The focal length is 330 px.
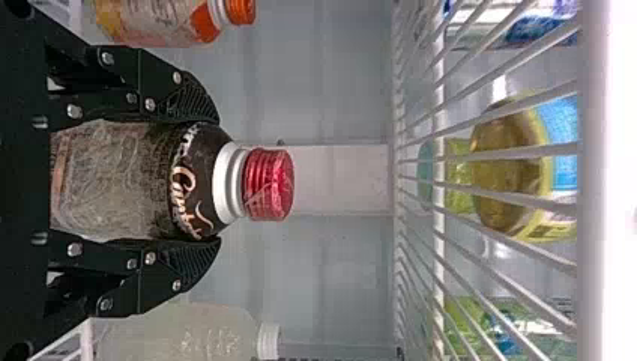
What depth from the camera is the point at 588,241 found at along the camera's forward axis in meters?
0.07

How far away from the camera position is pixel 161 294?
0.14m

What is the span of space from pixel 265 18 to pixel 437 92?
0.934 feet

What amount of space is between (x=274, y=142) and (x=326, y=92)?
0.310 ft

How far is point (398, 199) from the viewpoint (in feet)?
1.30

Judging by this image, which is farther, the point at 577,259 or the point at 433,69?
the point at 433,69

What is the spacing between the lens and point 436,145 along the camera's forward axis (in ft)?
0.77

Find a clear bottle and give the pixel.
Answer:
[188, 331]

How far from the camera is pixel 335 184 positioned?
1.372 ft

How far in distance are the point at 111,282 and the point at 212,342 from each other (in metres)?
0.19

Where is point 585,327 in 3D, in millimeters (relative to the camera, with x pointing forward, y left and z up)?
(77, -62, -35)

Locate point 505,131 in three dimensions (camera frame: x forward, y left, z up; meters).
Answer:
(0.137, -0.077, 0.020)

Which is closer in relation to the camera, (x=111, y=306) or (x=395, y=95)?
(x=111, y=306)

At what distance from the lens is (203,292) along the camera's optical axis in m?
0.45

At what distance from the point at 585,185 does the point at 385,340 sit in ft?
1.34

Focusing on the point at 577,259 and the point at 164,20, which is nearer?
the point at 577,259

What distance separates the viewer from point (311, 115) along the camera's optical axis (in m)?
0.42

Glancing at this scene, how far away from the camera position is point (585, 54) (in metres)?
0.07
